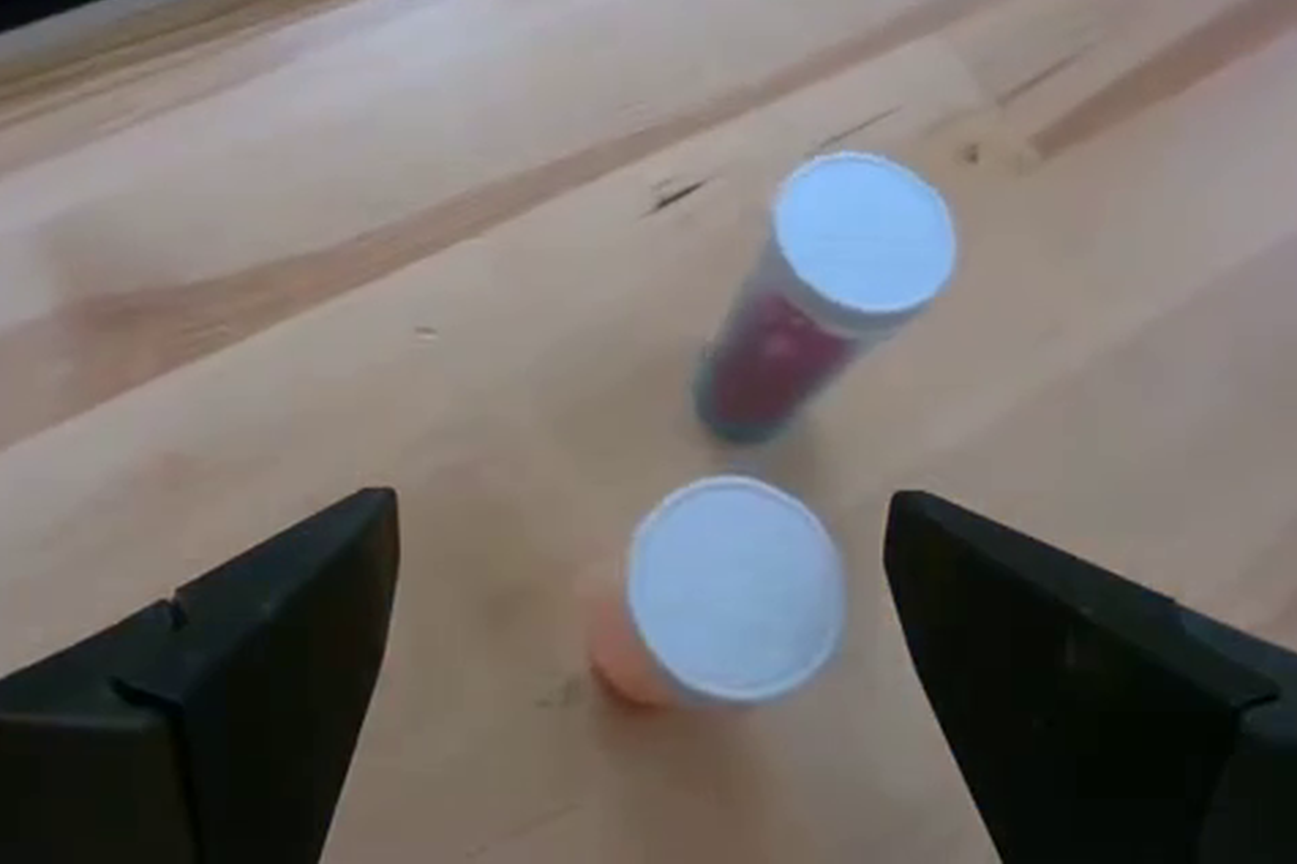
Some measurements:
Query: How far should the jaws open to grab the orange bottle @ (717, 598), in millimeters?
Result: 25 mm
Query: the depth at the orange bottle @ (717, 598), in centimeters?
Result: 10.2 cm
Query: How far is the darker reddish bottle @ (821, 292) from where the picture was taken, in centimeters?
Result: 12.0 cm
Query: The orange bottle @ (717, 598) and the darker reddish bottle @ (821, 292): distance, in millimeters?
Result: 45 mm
